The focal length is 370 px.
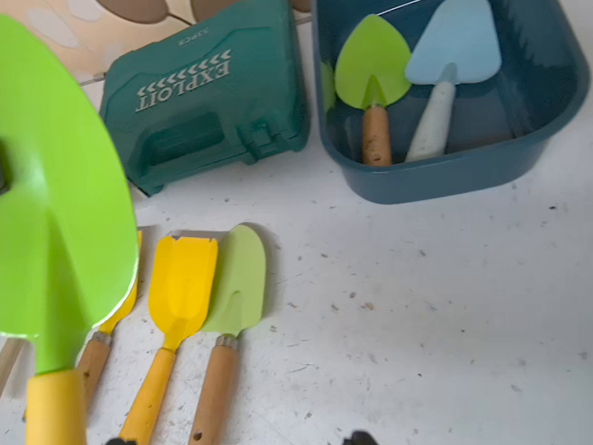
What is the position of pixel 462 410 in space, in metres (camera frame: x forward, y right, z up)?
(0.255, 0.103, -0.112)

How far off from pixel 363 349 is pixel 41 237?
0.759 feet

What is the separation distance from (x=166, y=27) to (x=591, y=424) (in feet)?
1.877

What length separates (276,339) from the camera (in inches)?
12.00

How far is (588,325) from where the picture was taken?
0.864 feet

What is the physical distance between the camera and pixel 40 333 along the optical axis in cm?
11.1

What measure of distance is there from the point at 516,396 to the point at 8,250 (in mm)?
286

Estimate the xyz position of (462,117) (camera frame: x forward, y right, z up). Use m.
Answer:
(0.351, 0.134, 0.080)

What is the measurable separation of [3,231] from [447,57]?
371mm

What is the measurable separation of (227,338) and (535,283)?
0.220 m

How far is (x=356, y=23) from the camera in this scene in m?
0.423

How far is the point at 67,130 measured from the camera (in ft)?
0.384

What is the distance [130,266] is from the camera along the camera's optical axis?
0.383 ft

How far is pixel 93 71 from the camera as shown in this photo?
1.906 feet

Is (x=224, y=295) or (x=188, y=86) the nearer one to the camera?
(x=224, y=295)

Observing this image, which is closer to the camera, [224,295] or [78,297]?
[78,297]

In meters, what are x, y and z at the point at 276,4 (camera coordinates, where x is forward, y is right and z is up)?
(0.406, -0.025, 0.211)

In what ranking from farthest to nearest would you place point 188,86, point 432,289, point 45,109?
point 188,86 → point 432,289 → point 45,109

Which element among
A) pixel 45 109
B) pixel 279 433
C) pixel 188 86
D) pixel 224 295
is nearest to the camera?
pixel 45 109

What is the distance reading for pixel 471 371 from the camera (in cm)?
26.5

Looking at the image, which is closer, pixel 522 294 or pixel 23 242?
pixel 23 242

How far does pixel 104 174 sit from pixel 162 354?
232 millimetres

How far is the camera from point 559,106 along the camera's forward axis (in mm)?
288
